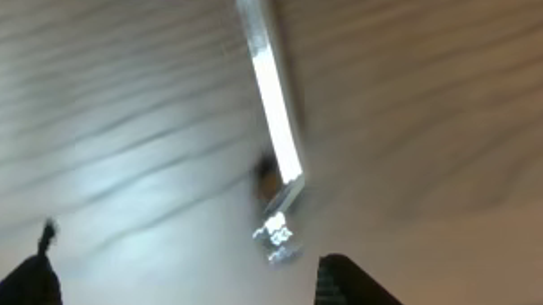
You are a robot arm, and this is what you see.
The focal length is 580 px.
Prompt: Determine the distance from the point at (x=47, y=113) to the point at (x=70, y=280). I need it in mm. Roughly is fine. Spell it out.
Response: Sixty-five millimetres.

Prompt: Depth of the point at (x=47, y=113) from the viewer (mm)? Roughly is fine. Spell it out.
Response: One hundred fifty-nine millimetres.

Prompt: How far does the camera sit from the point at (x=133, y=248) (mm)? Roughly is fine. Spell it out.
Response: One hundred ninety-one millimetres.

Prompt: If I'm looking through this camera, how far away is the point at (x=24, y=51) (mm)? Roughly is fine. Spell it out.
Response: One hundred forty-eight millimetres.

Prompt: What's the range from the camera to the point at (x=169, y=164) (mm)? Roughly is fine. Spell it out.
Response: One hundred seventy-five millimetres.

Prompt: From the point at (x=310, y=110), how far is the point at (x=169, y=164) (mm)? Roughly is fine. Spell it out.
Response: Forty-five millimetres.

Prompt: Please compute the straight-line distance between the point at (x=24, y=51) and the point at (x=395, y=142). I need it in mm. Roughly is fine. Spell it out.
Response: One hundred eleven millimetres.

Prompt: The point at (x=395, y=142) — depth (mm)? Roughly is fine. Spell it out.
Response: One hundred eighty-two millimetres.

